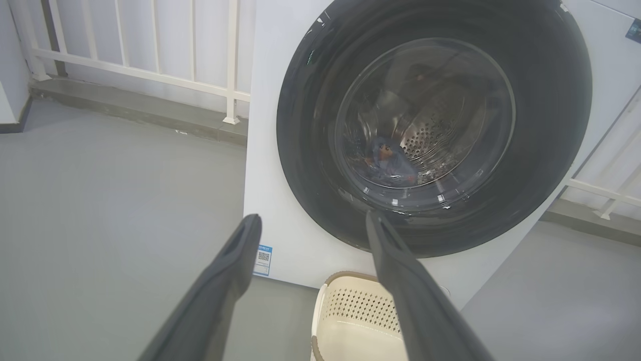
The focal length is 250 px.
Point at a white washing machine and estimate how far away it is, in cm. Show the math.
Pixel: (426, 98)
Edge pixels: (247, 154), (587, 154)
Apparent span = 587 - 247 = 340 px
Actual span ≈ 60.6 cm
Depth = focal length * actual span / apparent span = 250 * 60.6 / 340 = 44.6 cm
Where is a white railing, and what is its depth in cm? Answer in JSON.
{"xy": [206, 86], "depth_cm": 123.8}
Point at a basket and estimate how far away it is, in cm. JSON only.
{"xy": [354, 322], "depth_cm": 61.3}
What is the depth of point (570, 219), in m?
1.330
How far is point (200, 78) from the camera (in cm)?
124.9
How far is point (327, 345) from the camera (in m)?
0.559
